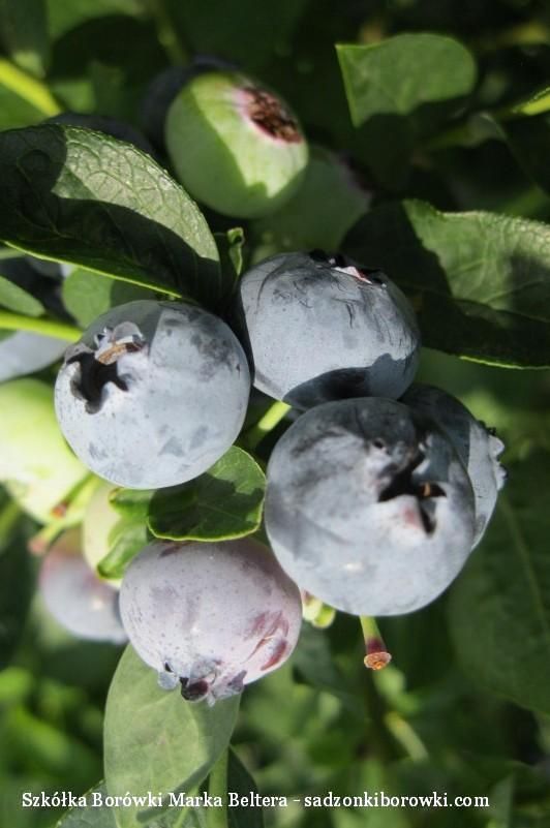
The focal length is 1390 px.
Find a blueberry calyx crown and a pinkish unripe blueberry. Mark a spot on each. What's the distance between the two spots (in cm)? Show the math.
Blueberry calyx crown: at (414, 489), depth ≈ 10.3 cm
Pinkish unripe blueberry: at (209, 615), depth ≈ 11.5 cm
Offset across the image ≈ 1.9 cm
Depth offset = 11.5 - 10.3 = 1.2 cm
Straight-line distance = √(offset across the image² + depth offset²) = √(1.9² + 1.2²) = 2.2 cm
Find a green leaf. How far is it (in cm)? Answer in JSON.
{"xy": [403, 94], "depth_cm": 14.9}
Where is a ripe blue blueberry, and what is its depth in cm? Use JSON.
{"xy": [369, 506], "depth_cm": 10.2}
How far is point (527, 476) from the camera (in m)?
0.161
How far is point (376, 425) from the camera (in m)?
0.105
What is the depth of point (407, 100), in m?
0.150
